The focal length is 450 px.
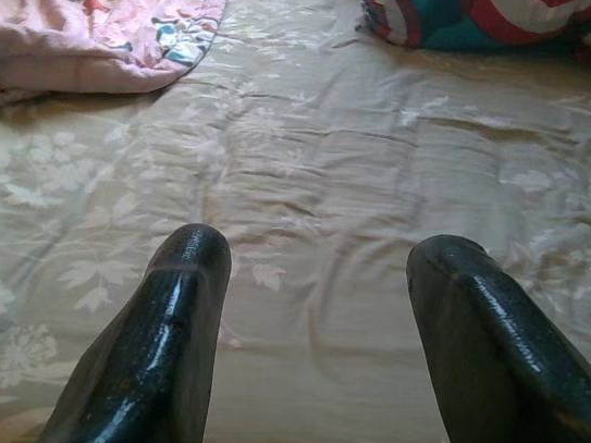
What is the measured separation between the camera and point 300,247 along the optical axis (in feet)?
1.675

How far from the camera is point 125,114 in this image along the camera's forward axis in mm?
655

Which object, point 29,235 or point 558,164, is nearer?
point 29,235

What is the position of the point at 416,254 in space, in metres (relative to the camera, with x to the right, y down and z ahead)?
(0.028, 0.008, 0.102)

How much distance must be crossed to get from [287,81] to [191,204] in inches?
14.20

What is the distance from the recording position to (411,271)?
10.5 centimetres

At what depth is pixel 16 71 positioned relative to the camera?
23.88 inches

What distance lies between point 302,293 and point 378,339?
91mm

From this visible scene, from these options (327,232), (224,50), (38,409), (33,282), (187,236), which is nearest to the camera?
(187,236)

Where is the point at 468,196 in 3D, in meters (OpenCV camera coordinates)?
(0.245, -0.035, 0.623)

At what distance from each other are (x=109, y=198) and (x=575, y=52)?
99.6 cm

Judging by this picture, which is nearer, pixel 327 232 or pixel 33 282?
pixel 33 282

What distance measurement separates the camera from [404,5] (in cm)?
87.3

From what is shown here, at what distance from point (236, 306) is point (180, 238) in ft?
1.171

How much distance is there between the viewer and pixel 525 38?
0.912 meters

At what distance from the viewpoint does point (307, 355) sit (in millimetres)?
414

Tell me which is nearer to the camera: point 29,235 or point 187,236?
point 187,236

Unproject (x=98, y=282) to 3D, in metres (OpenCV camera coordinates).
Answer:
(-0.203, 0.063, 0.441)

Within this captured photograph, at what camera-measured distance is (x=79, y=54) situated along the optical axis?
0.626 meters

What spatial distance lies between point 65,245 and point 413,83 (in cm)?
66.7

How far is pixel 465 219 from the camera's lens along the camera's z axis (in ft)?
1.917

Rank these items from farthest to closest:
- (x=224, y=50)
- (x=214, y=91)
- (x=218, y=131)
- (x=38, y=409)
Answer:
1. (x=224, y=50)
2. (x=214, y=91)
3. (x=218, y=131)
4. (x=38, y=409)

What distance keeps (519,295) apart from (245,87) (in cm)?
74.1
